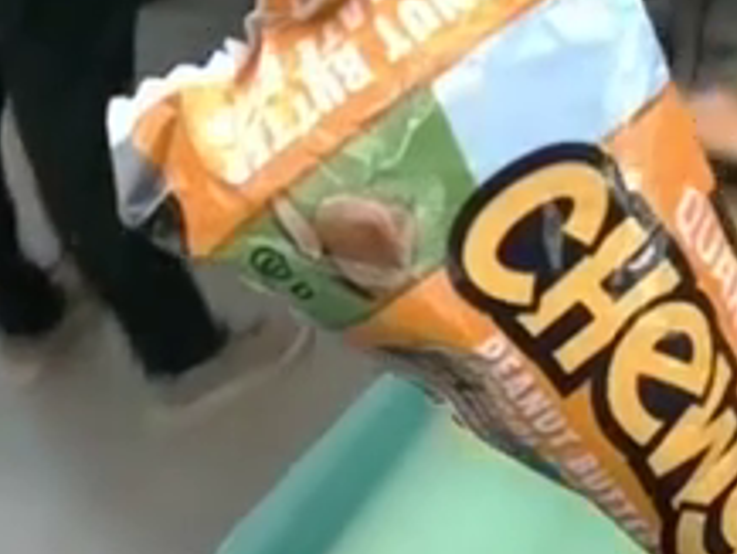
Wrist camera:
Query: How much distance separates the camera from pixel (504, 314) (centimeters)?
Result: 7.3 cm
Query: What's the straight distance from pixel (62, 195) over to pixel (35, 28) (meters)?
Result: 0.230 m
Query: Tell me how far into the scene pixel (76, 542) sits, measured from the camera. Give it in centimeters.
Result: 162.5 cm
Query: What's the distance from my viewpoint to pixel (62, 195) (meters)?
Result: 1.638 m
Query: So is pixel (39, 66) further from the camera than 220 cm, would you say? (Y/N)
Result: N
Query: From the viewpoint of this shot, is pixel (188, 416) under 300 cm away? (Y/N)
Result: Y
